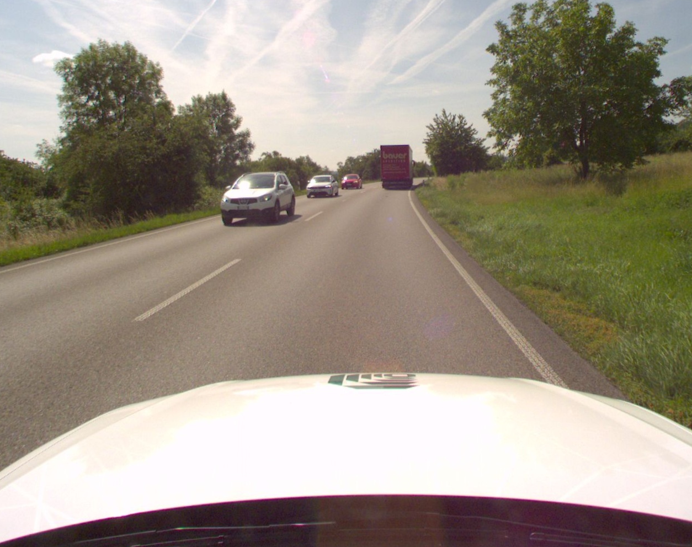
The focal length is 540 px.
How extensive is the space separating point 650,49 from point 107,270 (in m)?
26.0

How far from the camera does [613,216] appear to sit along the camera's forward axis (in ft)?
42.6

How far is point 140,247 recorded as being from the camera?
12370 mm

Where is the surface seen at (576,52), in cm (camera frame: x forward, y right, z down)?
(2371, 1107, -1027)

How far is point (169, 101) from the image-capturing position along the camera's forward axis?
34788 millimetres

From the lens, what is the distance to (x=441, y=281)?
7.72 meters

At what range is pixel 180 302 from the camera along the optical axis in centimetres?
677

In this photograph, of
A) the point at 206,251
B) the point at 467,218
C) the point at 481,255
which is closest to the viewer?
the point at 481,255

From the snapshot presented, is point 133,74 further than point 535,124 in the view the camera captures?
Yes

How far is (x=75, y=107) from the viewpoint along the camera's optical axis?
109 feet

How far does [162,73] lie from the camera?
34018 mm

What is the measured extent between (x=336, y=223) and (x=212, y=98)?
120 ft

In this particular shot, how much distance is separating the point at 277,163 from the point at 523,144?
39382mm

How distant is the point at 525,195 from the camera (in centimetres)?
2331

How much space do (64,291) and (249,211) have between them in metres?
10.2

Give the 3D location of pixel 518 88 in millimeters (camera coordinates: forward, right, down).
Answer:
(25751, 8837, -9195)

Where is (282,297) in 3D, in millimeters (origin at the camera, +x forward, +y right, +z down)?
(6979, -792, 268)

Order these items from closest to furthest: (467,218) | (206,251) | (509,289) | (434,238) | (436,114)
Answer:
1. (509,289)
2. (206,251)
3. (434,238)
4. (467,218)
5. (436,114)

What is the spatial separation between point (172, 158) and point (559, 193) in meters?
17.3

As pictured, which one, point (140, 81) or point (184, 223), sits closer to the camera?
point (184, 223)

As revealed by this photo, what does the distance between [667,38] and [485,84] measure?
9.62 meters

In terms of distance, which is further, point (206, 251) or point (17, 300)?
point (206, 251)

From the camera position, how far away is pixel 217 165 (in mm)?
48705
